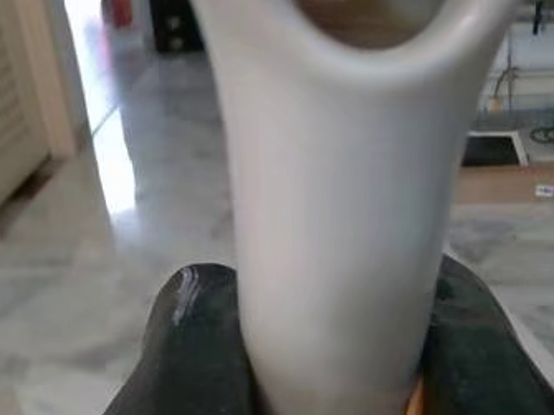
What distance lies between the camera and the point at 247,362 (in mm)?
70

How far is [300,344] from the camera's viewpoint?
66mm

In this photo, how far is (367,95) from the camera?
7.0cm

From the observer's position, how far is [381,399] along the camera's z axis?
7.0 centimetres

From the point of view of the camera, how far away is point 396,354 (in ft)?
0.222

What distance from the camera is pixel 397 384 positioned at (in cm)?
7.0

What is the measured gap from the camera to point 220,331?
0.236ft
